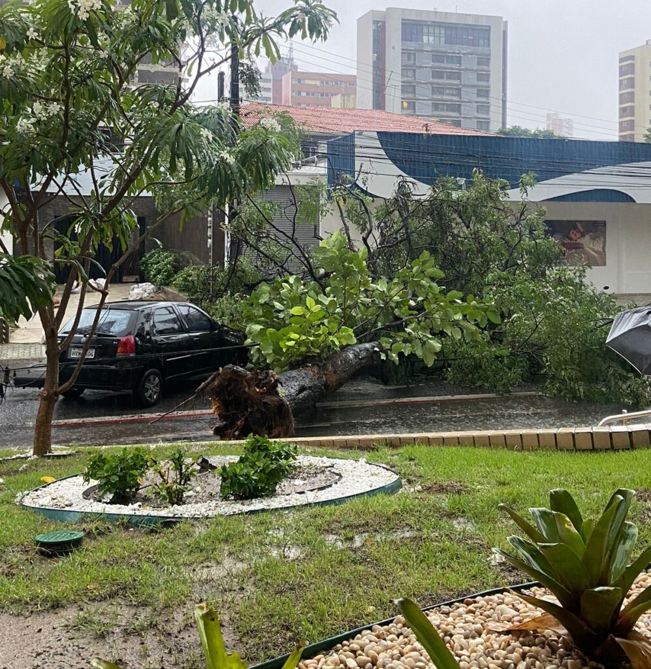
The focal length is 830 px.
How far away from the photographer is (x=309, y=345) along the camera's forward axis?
451 inches

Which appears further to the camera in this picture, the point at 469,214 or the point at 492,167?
the point at 492,167

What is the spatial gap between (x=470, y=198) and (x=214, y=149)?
10886 mm

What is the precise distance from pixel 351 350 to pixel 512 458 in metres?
5.58

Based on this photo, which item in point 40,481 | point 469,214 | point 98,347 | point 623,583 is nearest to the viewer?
point 623,583

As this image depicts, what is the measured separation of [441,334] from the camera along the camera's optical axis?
15664mm

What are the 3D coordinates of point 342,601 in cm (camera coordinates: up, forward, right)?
(-112, 348, 7)

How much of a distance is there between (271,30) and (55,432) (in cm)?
664

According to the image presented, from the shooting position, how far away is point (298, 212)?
1802 cm

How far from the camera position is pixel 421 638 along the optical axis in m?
2.32

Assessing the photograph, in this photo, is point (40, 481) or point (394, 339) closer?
point (40, 481)

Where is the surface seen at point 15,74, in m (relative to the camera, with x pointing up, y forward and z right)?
(2.03, 6.46, -2.42)

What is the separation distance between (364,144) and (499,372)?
12911mm

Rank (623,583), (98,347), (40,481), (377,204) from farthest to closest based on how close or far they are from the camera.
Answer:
(377,204), (98,347), (40,481), (623,583)

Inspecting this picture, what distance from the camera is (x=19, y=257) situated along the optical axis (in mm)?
5699

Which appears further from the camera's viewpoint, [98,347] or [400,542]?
[98,347]

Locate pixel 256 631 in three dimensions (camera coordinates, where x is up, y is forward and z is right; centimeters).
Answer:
(-117, 326, -27)

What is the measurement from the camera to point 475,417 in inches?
483

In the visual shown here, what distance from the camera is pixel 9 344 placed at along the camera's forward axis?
67.6 ft

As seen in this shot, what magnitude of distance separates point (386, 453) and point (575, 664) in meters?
4.57

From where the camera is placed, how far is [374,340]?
13.7 m

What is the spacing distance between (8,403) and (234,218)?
6.04 metres

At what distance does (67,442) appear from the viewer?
10547 millimetres
